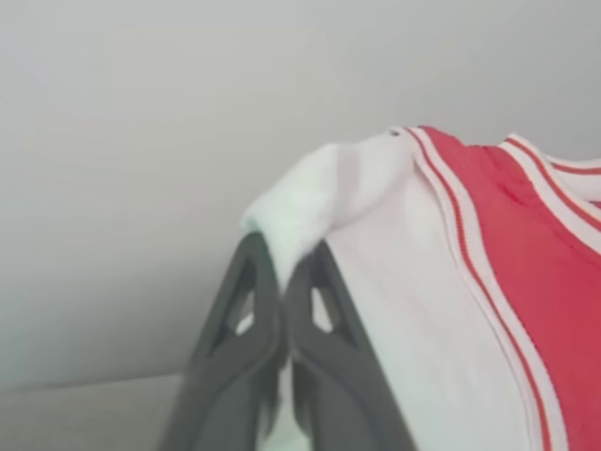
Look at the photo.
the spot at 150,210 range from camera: 58 centimeters.
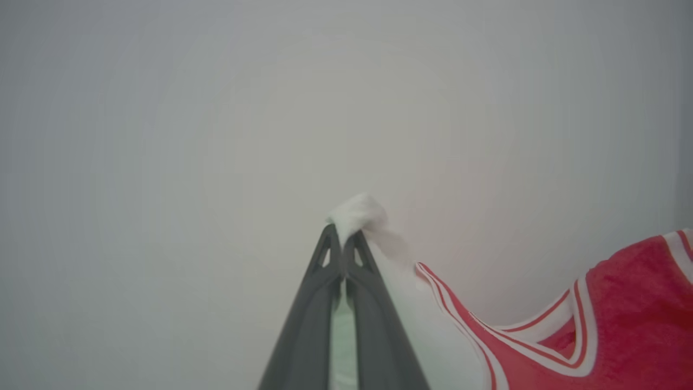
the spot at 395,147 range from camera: 32 centimeters.
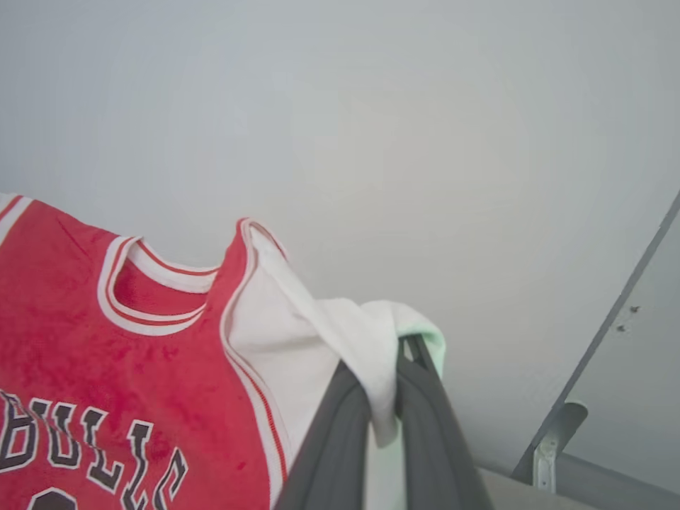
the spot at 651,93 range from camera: 27 centimeters.
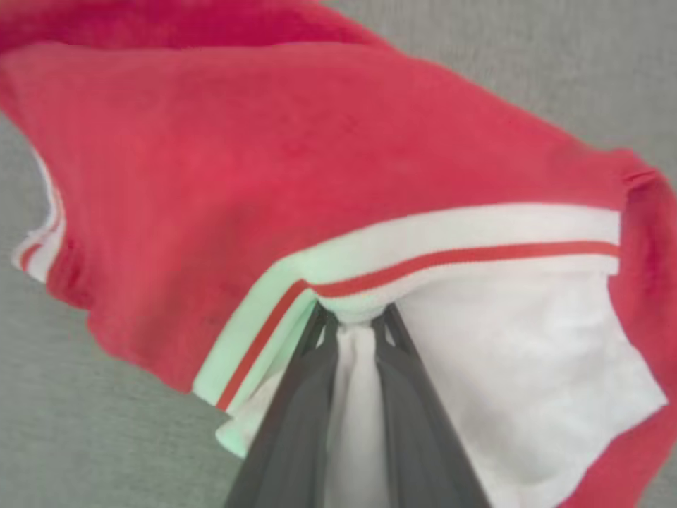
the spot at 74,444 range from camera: 15 centimeters.
